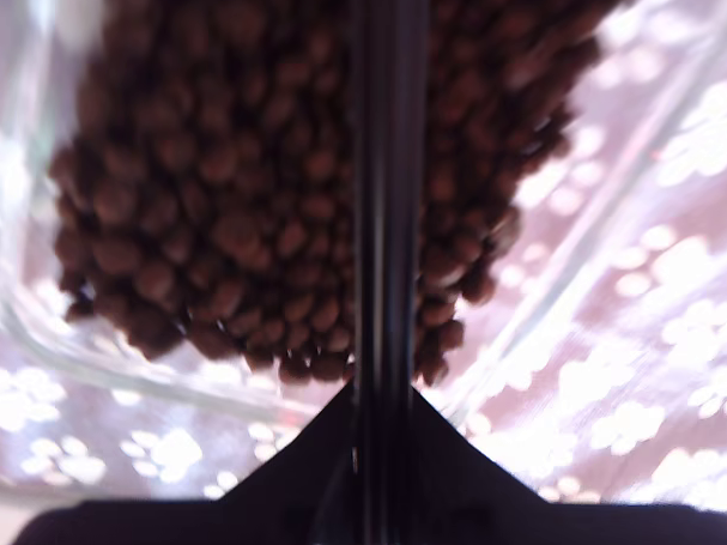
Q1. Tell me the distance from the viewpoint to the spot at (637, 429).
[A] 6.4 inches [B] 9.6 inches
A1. B

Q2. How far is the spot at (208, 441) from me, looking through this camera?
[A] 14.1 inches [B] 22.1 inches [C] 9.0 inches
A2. C

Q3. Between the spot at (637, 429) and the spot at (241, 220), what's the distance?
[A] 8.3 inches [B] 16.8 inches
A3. A

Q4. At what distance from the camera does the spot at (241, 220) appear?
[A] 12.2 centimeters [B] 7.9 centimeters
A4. A

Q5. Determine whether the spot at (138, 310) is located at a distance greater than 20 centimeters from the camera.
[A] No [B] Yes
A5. A

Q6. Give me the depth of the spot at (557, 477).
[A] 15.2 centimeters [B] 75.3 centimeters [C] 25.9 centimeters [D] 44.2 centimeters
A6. C

